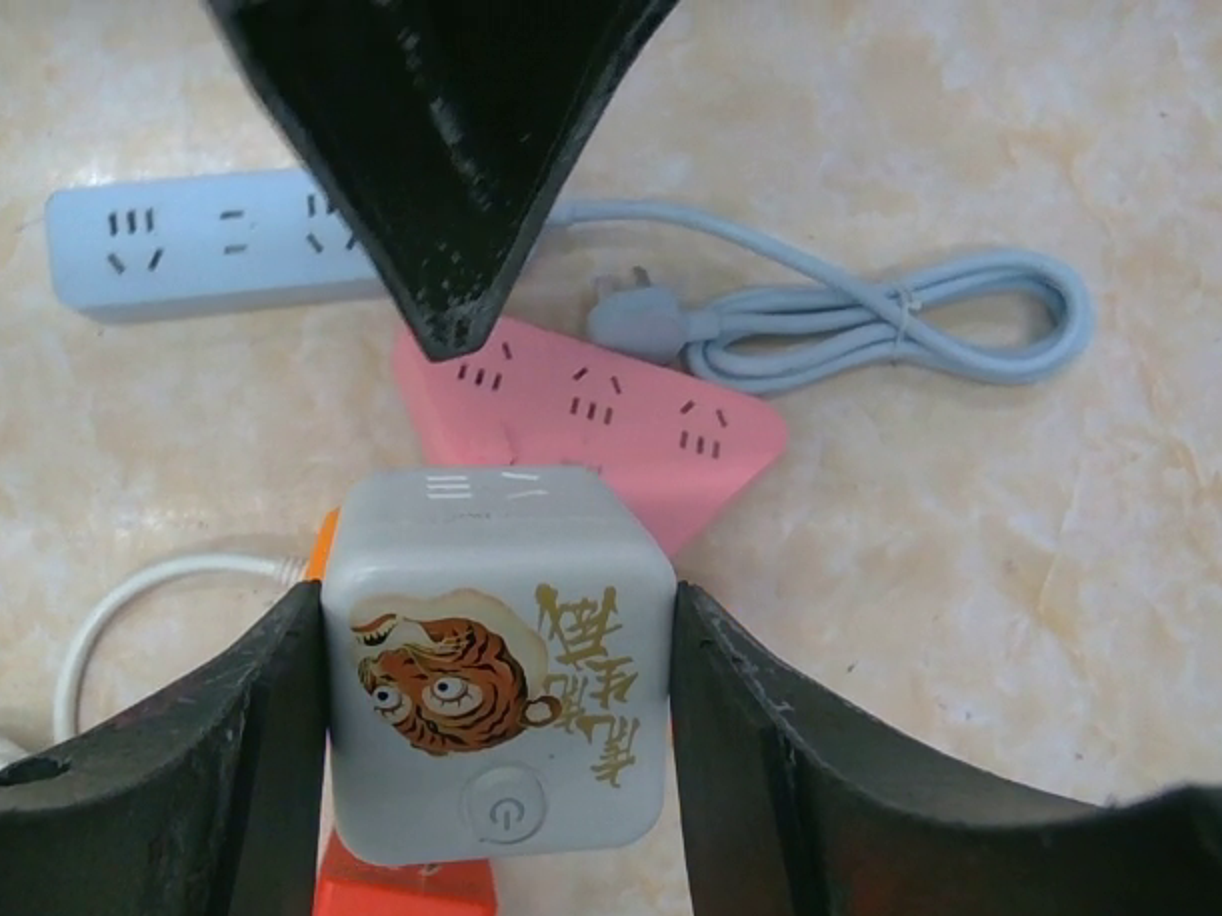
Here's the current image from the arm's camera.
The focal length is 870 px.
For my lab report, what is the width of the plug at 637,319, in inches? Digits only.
1.4
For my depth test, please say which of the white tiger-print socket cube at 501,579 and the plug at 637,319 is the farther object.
plug
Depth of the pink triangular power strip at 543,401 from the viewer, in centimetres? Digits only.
30.9
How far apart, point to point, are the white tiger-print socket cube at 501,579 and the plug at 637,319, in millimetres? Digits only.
210
